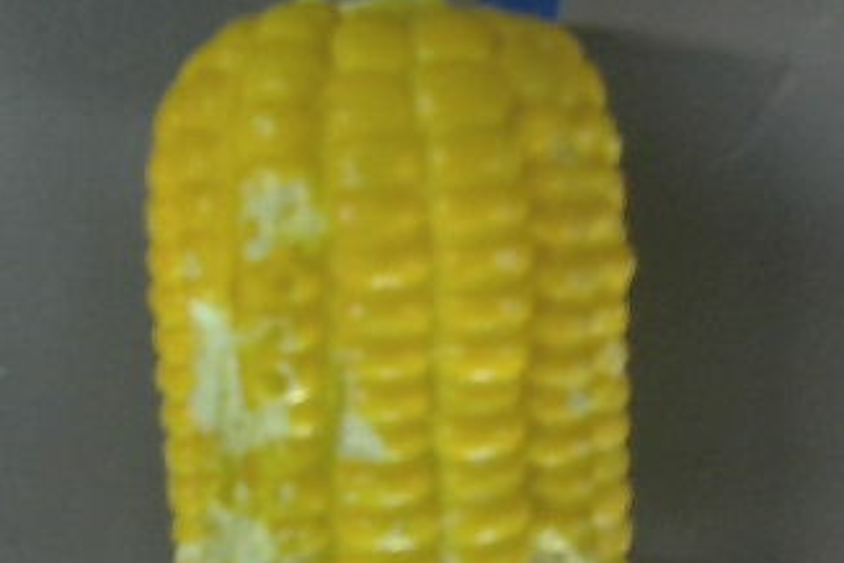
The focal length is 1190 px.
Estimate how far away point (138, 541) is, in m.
0.158
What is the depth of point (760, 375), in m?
0.153
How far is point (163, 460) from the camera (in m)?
0.156
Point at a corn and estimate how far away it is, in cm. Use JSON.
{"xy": [391, 264], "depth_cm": 10.4}
